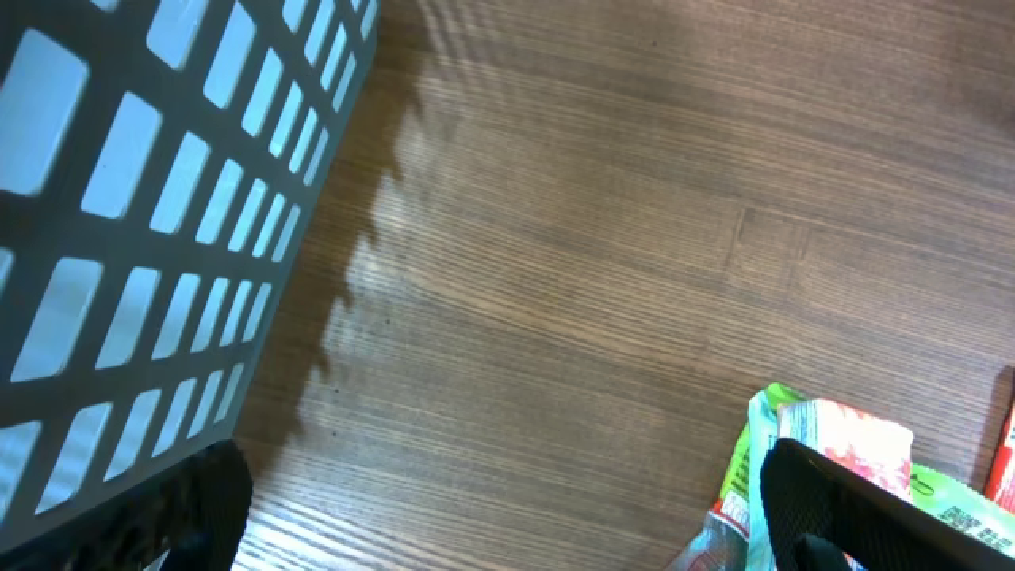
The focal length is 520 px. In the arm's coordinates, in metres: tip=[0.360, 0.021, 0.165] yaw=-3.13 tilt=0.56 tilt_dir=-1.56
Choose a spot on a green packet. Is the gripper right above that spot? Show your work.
Green packet: at (946, 498)
Going straight down, the gripper lands at: (506, 385)
Gap right in the image ≈ 0.217 m
Gap up in the image ≈ -0.053 m
Image right, in the arm's axes = (cos(yaw), sin(yaw)) = (cos(-3.13), sin(-3.13)) = (-1.000, -0.012)
Image up, in the arm's axes = (-sin(yaw), cos(yaw)) = (0.012, -1.000)
Move = gap right * image right + gap up * image up = 0.217 * (-1.000, -0.012) + (-0.053) * (0.012, -1.000) = (-0.218, 0.050) m
New position = tip + move = (0.360, 0.021) + (-0.218, 0.050) = (0.142, 0.071) m
Length of the move = sqrt((-0.218)^2 + 0.050^2) = 0.224 m
Lined up (within 0.02 m)? 0.224 >= 0.02, so no
